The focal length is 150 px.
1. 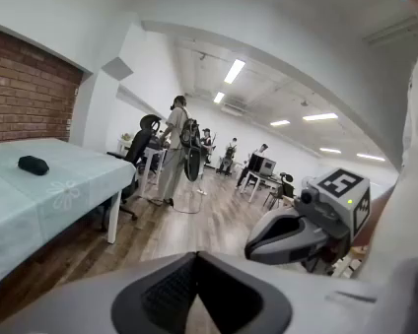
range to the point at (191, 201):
8.4 ft
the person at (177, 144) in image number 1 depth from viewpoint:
6.1 ft
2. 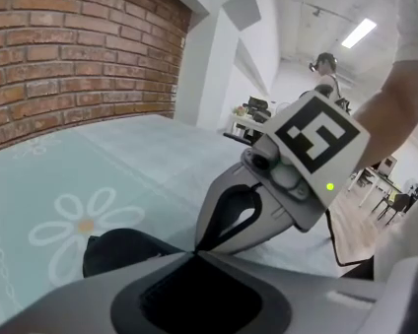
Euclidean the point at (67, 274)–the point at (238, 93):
8.3 ft
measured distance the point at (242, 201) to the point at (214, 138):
1.4 ft
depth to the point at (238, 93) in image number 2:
7.2 ft
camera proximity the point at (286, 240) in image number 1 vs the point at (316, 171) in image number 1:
The point at (286, 240) in image number 1
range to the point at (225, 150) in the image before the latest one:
17.7 ft
